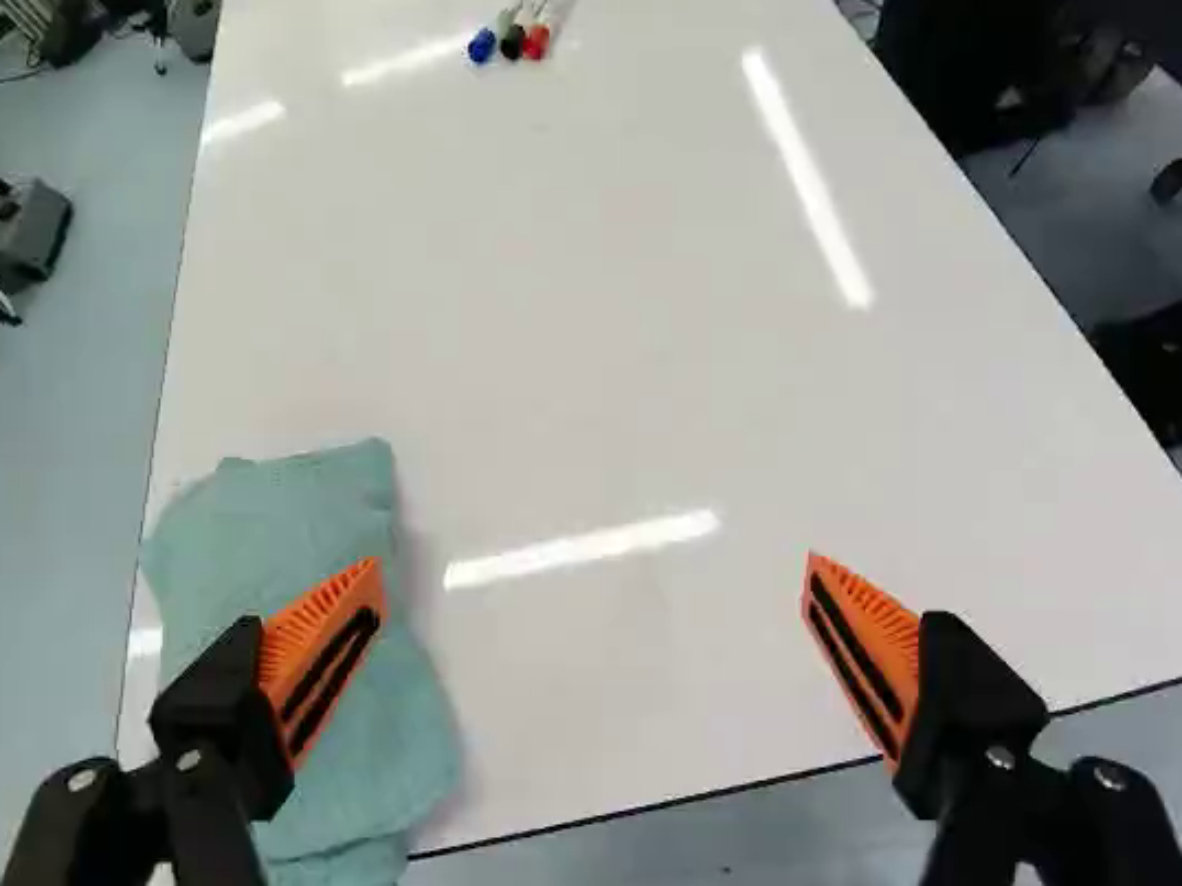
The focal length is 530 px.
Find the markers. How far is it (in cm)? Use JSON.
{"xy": [523, 14], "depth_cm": 48.2}
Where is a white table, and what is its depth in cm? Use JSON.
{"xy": [636, 388], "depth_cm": 33.1}
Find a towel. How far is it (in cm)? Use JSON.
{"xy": [330, 517], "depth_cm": 30.5}
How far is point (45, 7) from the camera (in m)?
2.330
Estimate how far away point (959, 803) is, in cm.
9.5
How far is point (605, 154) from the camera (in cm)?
41.3
